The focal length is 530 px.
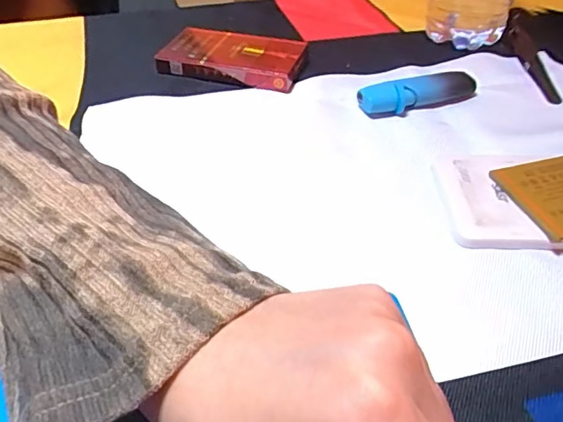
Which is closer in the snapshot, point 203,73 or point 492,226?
point 492,226

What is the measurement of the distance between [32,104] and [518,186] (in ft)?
0.810

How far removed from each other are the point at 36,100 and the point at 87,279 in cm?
11.8

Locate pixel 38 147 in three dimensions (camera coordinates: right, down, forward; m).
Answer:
(-0.106, -0.028, 0.228)

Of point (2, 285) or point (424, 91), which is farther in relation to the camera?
point (424, 91)

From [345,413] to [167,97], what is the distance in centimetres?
28.3

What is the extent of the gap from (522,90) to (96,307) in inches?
12.86

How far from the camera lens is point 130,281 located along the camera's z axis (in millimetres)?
179

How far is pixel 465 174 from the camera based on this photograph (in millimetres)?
287

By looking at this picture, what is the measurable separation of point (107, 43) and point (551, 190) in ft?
1.111

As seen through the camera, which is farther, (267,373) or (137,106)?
(137,106)

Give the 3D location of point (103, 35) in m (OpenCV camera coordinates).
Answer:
(-0.147, -0.144, 0.433)

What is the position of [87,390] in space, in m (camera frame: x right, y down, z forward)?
(-0.060, 0.056, 0.163)

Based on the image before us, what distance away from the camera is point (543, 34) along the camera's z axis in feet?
1.411

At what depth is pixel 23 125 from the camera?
0.240 m

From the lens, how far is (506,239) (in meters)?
0.251

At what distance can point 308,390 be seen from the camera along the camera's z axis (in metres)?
0.130

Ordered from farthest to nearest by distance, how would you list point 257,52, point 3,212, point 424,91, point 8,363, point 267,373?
point 257,52, point 424,91, point 3,212, point 8,363, point 267,373

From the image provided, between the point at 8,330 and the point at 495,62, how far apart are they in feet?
1.216

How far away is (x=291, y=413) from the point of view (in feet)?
0.427

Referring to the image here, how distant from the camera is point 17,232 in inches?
7.84

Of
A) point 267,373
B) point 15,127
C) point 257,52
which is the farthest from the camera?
point 257,52

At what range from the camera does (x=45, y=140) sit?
236 mm
